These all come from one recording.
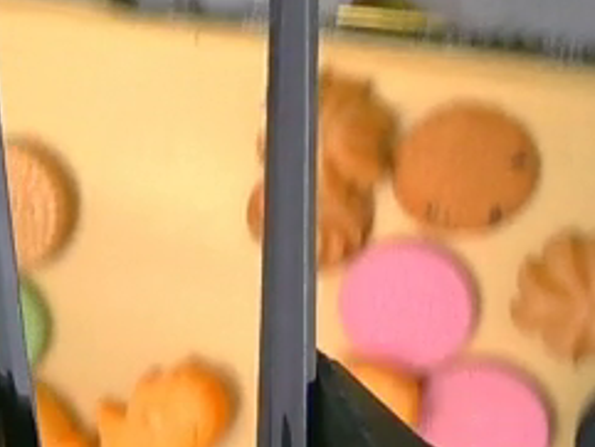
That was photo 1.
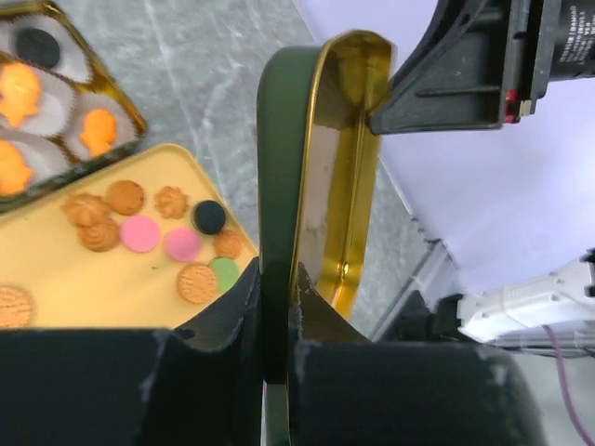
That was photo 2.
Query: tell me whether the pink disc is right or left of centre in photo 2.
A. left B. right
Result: A.
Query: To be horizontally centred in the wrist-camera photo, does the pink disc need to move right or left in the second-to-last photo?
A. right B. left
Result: B.
